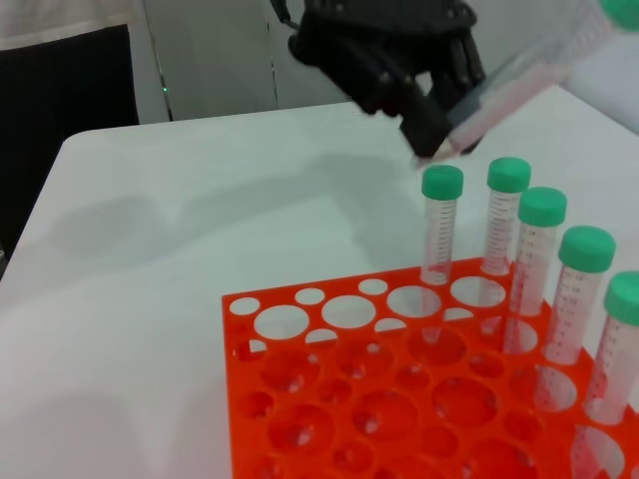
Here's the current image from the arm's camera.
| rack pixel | (399,400) |
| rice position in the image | no rice in view |
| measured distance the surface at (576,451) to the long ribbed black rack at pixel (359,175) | not in this picture |
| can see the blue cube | nope |
